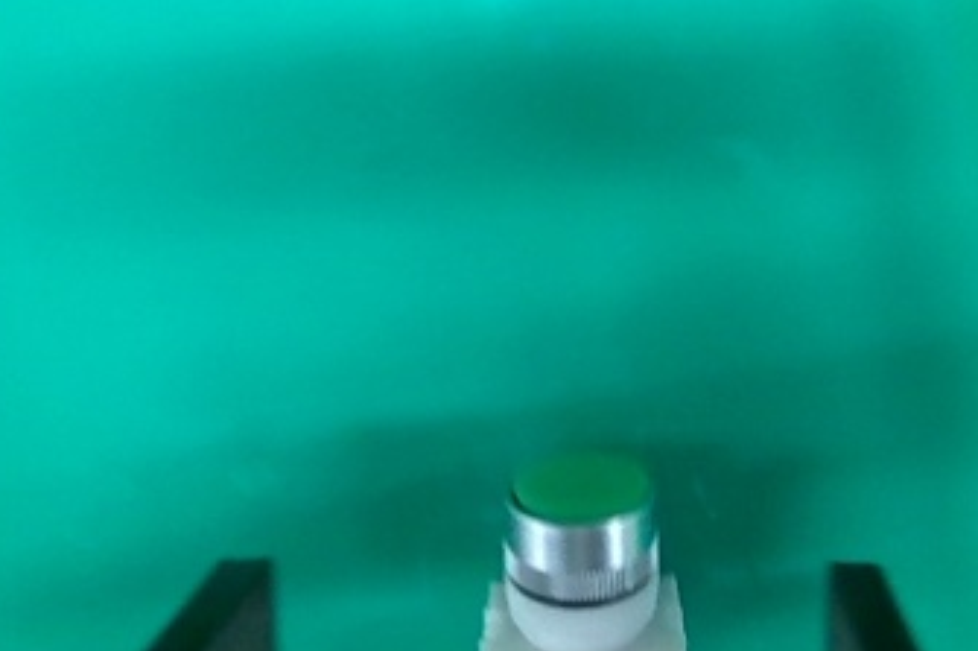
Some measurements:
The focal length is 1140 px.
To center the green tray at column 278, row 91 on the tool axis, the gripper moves 5.0 centimetres left and 7.4 centimetres up.
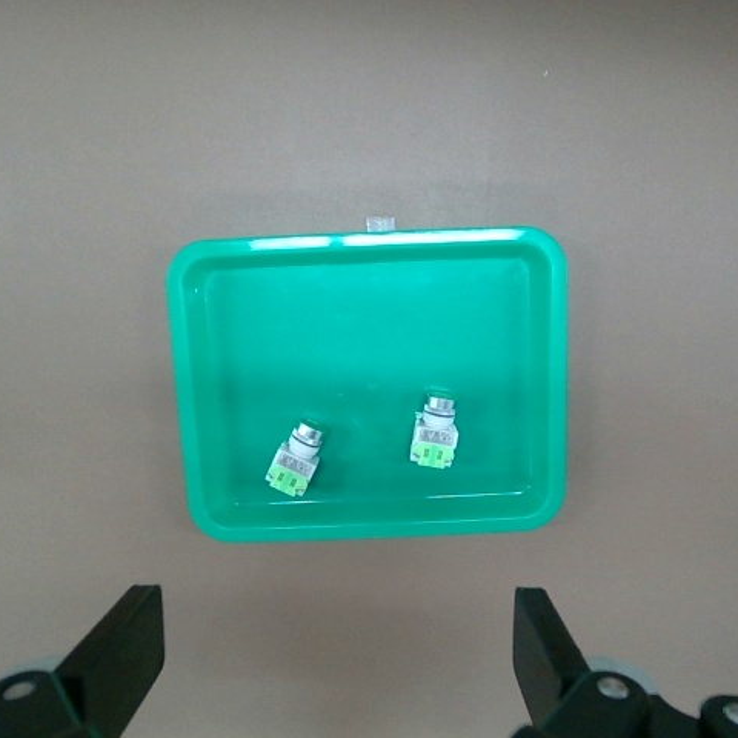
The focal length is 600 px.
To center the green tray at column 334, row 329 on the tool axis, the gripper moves 2.9 centimetres left and 7.1 centimetres up.
